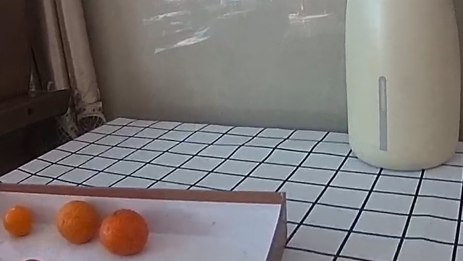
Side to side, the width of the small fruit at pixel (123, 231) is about 4.2 cm.
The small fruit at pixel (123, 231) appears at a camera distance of 39.7 cm.
